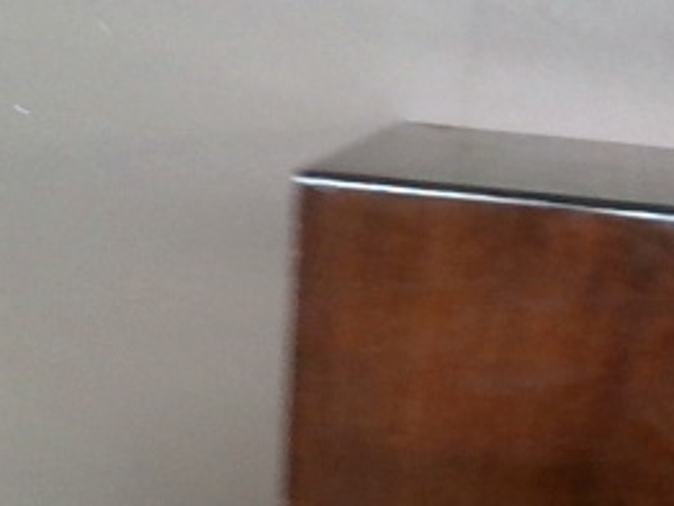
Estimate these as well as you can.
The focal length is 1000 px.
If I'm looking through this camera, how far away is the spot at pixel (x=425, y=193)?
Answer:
Maybe 31.1 centimeters.
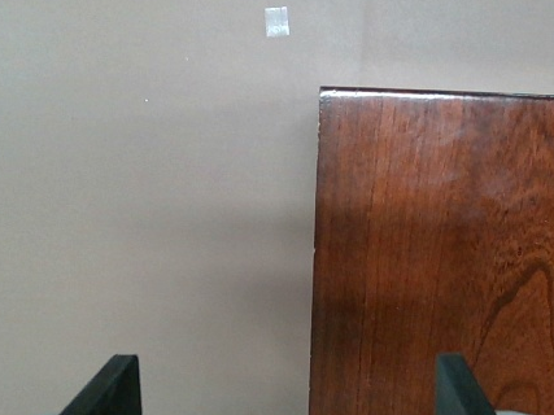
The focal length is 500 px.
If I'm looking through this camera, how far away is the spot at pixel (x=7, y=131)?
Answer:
Maybe 59.1 centimeters.
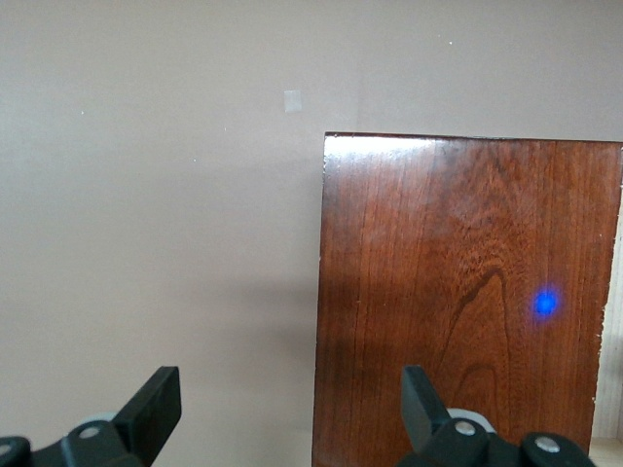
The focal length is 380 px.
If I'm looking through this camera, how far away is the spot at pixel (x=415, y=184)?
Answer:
Maybe 33.1 centimeters.
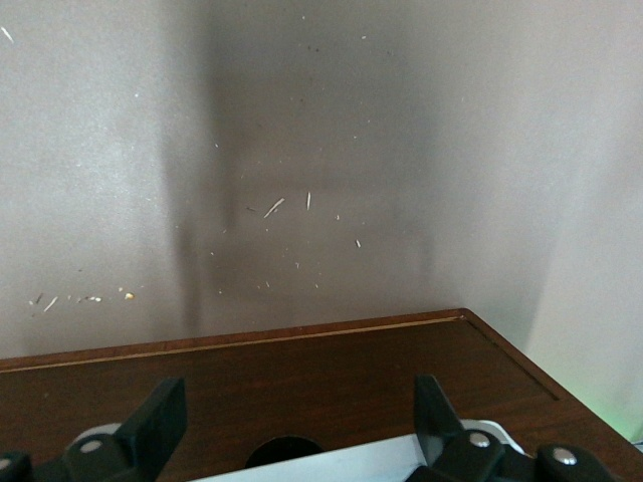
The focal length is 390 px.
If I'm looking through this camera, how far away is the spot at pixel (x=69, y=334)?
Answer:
Maybe 23.7 centimeters.
